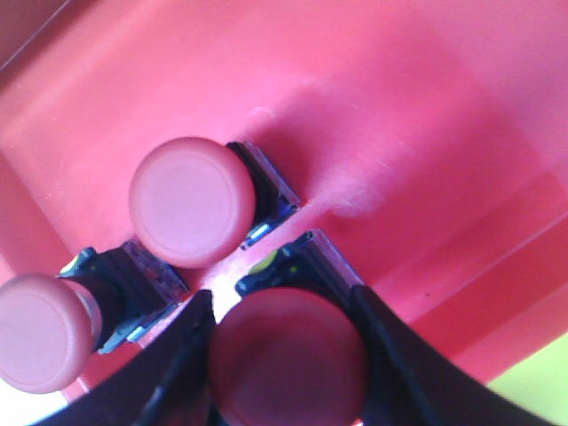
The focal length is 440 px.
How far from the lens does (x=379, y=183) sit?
0.620ft

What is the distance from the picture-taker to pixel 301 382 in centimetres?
8.6

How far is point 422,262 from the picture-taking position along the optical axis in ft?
0.61

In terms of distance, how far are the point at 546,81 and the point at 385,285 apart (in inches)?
4.10

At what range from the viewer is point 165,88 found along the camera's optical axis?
20.5 centimetres

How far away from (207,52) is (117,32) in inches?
1.79

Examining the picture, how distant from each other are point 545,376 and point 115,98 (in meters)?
0.23

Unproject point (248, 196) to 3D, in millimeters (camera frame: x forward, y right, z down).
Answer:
(124, -9, -2)

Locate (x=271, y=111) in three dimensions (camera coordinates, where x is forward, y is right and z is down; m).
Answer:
(0.196, -0.004, -0.041)

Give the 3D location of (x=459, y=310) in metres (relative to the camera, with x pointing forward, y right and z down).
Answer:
(0.175, 0.071, 0.043)

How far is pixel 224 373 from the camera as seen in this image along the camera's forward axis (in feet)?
0.29

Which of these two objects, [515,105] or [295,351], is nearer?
[295,351]

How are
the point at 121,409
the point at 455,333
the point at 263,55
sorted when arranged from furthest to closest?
the point at 263,55, the point at 455,333, the point at 121,409

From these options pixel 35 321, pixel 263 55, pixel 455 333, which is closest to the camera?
pixel 35 321

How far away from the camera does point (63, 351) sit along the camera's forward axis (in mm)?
134

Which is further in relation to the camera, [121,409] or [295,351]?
[295,351]

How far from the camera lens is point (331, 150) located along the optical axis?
19.2 centimetres

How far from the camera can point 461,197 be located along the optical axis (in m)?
0.18

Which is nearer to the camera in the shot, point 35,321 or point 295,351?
point 295,351

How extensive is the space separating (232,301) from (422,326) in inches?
3.31

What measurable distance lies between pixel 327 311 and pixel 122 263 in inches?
4.46

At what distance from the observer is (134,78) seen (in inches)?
8.16

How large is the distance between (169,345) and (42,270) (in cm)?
14.8
